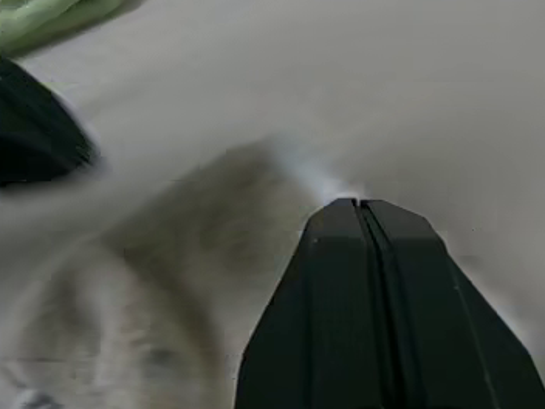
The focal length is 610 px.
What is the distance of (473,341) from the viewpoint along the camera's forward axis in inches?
2.60

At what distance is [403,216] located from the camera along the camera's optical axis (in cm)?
8.5

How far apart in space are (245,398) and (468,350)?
2.4 cm

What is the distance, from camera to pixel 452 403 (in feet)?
0.196

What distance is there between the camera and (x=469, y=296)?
0.236ft

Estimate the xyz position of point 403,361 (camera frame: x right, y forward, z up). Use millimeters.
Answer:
(13, 63, -16)

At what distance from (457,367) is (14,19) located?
0.430 meters

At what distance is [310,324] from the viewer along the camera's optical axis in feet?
0.214

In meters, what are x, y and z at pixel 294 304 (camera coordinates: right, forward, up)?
(0.003, 0.070, -0.011)

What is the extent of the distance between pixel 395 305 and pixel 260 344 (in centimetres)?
1.5

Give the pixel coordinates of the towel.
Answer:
(137, 319)

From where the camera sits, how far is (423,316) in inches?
2.64

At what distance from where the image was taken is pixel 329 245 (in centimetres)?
7.6

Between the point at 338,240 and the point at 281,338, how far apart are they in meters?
0.016

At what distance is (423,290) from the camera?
7.0 cm
